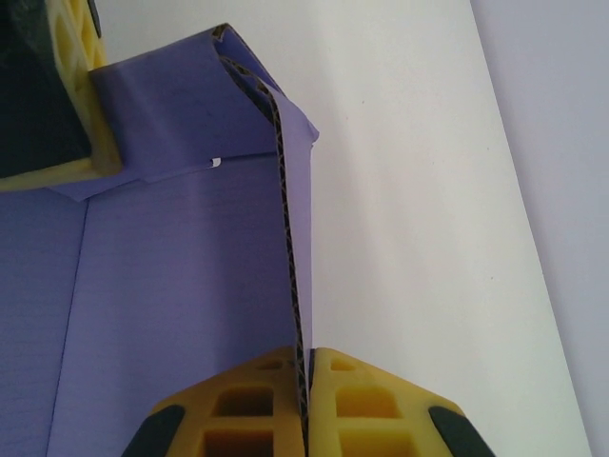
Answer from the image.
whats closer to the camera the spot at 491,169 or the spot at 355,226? the spot at 355,226
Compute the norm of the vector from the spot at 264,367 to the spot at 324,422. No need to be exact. 2 cm
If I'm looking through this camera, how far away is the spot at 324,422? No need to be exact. 6 cm
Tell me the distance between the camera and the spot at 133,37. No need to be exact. 18 cm
